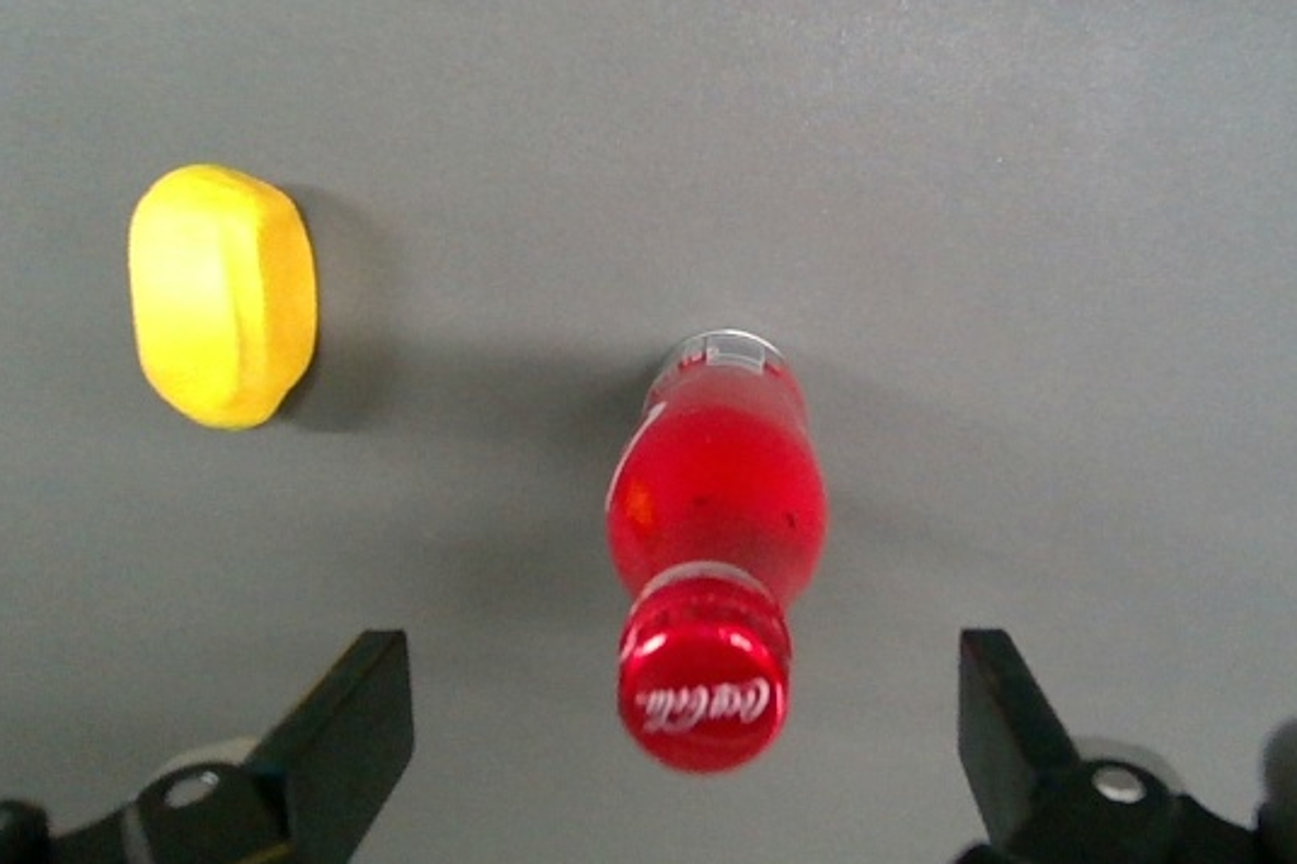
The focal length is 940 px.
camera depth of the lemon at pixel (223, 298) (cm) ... 26.7
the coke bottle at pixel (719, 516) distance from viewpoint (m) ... 0.173
